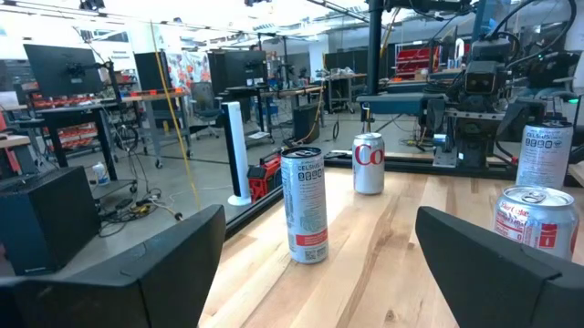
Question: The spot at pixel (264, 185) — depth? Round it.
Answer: 2.3 metres.

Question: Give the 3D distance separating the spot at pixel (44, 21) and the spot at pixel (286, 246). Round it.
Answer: Around 5.4 metres, point to point.

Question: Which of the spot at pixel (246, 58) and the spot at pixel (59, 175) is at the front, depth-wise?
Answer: The spot at pixel (59, 175) is closest.

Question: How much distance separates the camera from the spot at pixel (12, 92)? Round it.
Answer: I'd estimate 3.0 metres.

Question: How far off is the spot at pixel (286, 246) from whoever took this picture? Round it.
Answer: 0.5 metres, roughly.

